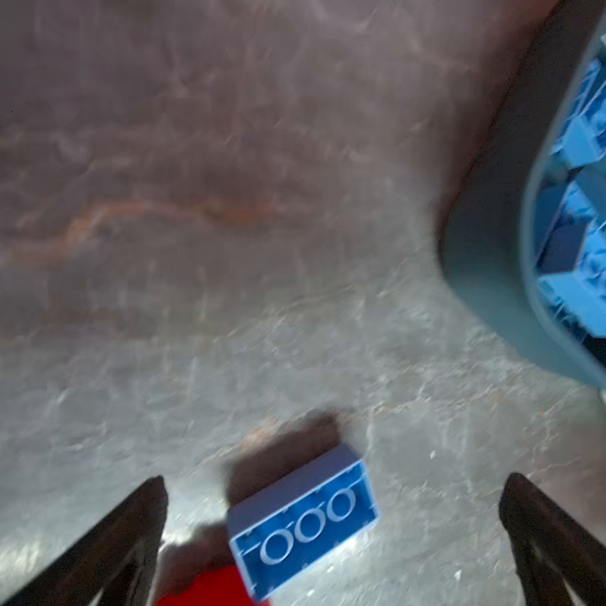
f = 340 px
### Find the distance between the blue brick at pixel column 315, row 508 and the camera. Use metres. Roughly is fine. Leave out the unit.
0.16

